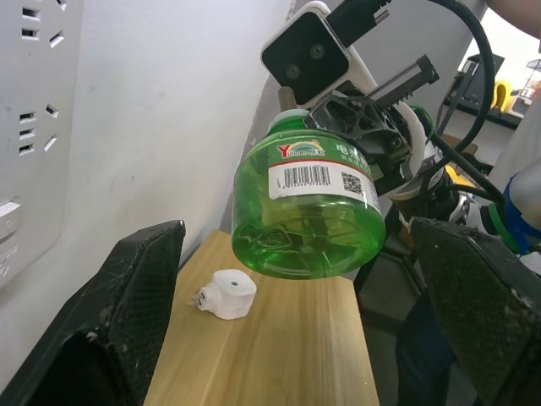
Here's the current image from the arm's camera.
1. What's the z-distance of the mosquito repellent heater from the camera in inches?
16.6 inches
2. Judging by the image, how wide do you think the mosquito repellent heater is in inches?
2.6 inches
